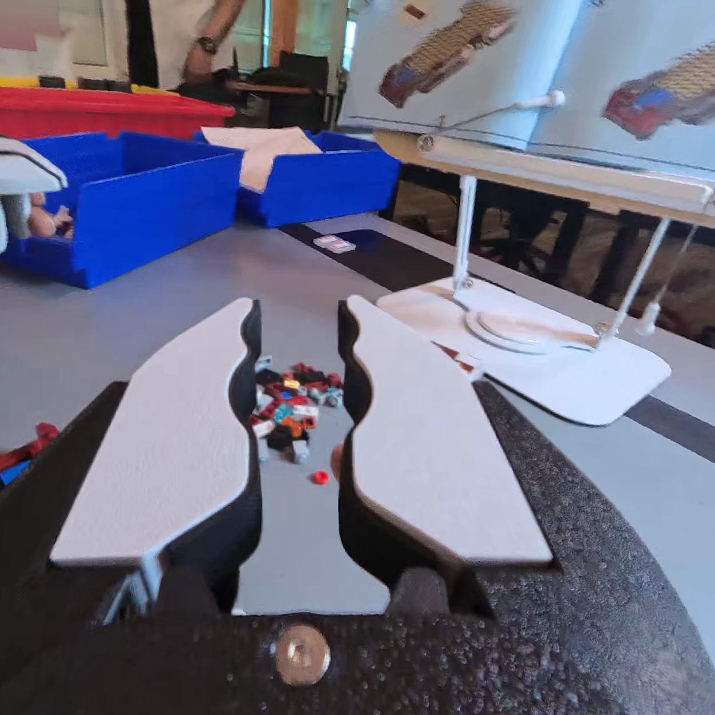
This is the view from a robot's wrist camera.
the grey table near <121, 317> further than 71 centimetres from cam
no
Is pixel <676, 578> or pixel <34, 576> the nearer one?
pixel <34, 576>
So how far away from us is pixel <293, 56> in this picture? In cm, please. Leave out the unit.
360.7
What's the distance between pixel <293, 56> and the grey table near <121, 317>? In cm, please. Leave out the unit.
407.3
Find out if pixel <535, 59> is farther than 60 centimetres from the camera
no
